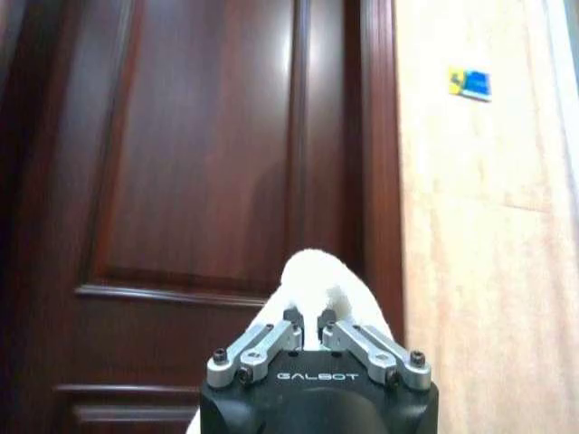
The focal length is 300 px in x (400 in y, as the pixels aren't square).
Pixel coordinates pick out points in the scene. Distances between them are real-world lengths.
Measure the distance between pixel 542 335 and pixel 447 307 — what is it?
0.240m

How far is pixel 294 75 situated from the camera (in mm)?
763

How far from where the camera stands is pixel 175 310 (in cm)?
60.1

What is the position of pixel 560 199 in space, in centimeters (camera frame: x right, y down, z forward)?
(68.0, -4.4, 74.7)

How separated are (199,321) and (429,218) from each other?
1.709ft

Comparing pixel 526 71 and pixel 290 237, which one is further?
pixel 526 71

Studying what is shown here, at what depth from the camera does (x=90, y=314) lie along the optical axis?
571mm

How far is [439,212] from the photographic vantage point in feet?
2.159

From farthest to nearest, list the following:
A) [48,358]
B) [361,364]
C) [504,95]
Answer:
[504,95] → [48,358] → [361,364]

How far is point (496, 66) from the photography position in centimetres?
78.4

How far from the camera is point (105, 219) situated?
613mm

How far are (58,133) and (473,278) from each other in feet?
3.038

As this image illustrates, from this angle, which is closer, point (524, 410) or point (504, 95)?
point (524, 410)

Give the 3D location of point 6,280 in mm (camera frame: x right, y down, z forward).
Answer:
(-523, 80, 533)

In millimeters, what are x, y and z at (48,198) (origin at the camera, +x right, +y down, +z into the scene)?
(-502, -37, 597)

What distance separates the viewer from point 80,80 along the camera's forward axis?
25.78 inches

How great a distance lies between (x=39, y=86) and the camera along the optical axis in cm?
57.7

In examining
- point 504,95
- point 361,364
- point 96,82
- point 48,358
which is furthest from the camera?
point 504,95

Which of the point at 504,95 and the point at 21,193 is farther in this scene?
the point at 504,95

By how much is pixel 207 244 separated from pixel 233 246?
57mm

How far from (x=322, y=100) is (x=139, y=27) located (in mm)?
467

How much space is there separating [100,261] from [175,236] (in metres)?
0.147

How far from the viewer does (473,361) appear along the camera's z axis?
0.605m
